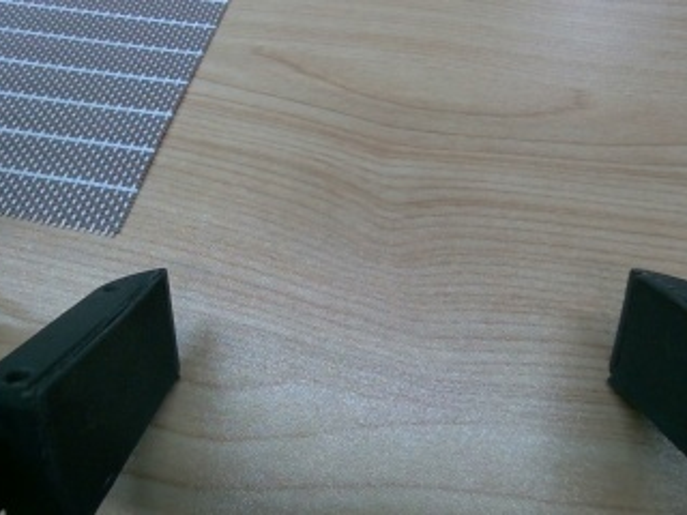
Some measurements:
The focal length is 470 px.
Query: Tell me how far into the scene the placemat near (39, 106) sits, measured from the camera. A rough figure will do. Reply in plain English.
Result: That's 13 centimeters.
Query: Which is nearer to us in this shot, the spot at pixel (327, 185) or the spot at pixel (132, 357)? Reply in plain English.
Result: The spot at pixel (132, 357), I think.
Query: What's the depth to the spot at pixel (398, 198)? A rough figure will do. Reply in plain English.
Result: It's roughly 12 centimeters from the lens.
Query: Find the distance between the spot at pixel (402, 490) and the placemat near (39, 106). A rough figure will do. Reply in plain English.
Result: 14 centimeters or so.
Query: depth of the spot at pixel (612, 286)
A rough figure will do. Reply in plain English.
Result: The camera is 10 centimeters from the spot at pixel (612, 286).
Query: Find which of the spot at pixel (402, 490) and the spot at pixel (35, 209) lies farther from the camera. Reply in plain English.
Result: It's the spot at pixel (35, 209).
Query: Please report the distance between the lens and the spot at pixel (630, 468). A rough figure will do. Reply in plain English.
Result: Looks like 9 centimeters.
